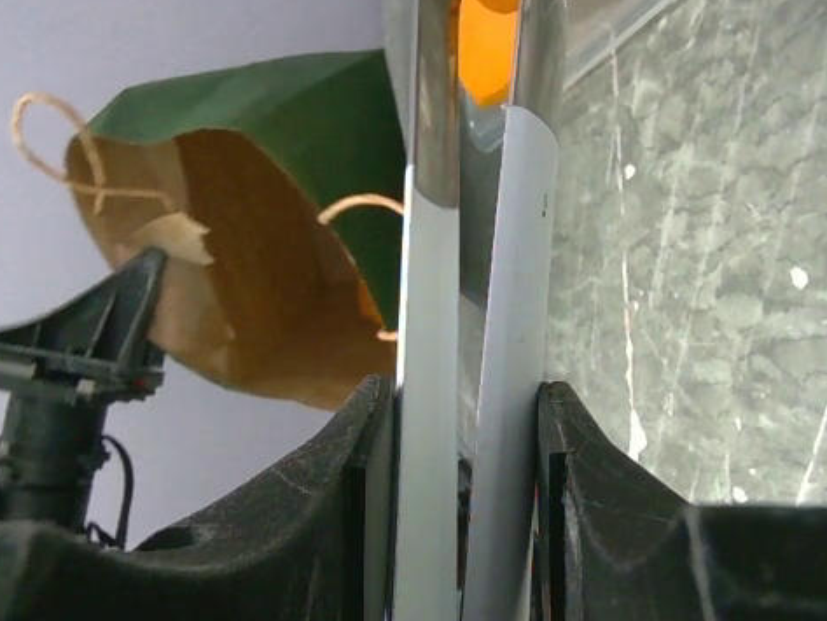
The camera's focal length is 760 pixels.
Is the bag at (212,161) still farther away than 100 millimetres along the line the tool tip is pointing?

yep

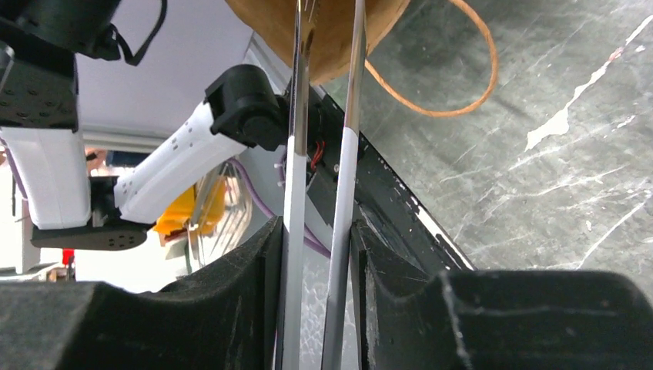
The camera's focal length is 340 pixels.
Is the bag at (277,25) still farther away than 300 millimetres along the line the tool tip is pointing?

nope

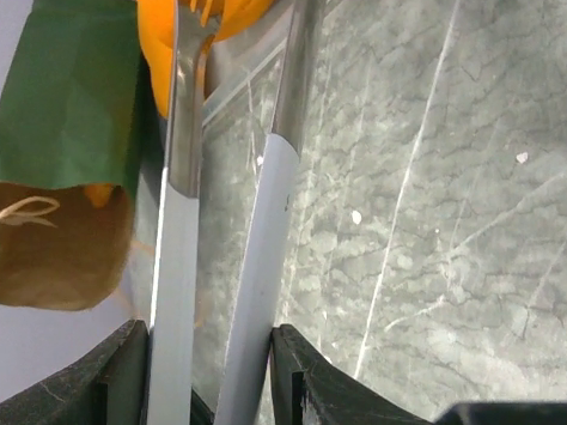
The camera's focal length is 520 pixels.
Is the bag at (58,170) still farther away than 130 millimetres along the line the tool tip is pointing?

yep

